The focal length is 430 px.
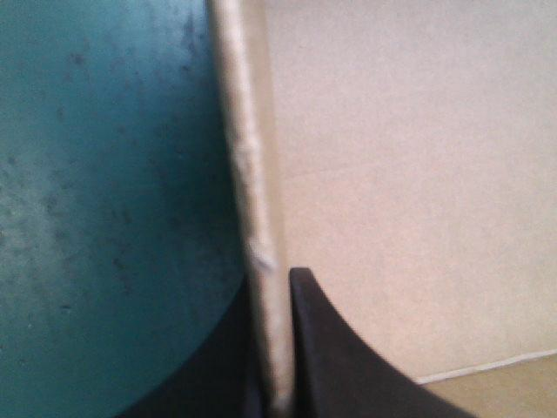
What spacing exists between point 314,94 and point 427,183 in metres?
0.061

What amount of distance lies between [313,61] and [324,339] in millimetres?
107

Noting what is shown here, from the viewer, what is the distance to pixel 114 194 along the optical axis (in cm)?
15.7

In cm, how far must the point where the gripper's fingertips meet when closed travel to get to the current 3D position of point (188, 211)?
5.9

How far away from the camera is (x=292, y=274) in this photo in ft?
0.365

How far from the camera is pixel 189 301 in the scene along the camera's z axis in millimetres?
171

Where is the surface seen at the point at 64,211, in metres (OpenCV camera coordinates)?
(-0.075, 0.008, 0.155)

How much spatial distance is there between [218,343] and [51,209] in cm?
10.3

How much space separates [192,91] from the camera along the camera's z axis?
15.3 centimetres

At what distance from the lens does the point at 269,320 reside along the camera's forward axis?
9.1cm

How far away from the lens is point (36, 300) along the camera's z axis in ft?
0.524

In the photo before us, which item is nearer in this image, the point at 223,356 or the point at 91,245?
the point at 223,356

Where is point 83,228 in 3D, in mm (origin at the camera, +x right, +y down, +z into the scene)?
(-70, 15, 157)

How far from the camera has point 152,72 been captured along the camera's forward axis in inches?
5.89

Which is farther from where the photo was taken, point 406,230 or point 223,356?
point 406,230

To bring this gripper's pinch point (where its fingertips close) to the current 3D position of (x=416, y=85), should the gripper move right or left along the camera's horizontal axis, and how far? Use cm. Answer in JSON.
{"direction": "right", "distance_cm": 5.3}

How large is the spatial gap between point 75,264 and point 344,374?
0.124 m

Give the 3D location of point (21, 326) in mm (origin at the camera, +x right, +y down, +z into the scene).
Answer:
(-94, 51, 161)

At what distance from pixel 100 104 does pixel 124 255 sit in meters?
0.056

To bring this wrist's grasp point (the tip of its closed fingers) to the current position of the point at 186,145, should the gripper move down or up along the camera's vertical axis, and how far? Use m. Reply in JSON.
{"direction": "up", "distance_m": 0.047}

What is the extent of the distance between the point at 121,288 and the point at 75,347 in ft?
0.095

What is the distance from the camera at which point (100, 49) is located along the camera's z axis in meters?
0.145

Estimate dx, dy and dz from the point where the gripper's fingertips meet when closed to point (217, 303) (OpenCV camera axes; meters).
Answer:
(-0.025, 0.015, 0.054)

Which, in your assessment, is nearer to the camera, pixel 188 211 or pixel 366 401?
pixel 366 401

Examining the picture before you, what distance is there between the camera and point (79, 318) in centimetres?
16.4
